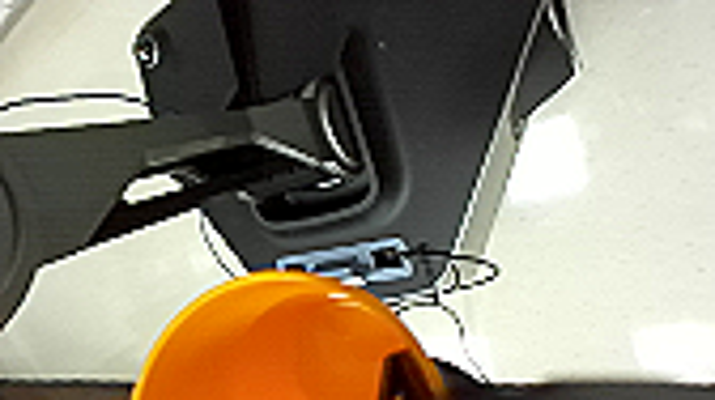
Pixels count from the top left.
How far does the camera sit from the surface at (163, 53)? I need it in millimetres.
654 millimetres.
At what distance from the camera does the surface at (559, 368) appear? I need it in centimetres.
76.6 centimetres.
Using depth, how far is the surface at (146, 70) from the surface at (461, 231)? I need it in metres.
0.611 metres.
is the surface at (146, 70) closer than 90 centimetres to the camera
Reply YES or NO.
YES.
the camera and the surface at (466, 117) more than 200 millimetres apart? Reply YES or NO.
YES.
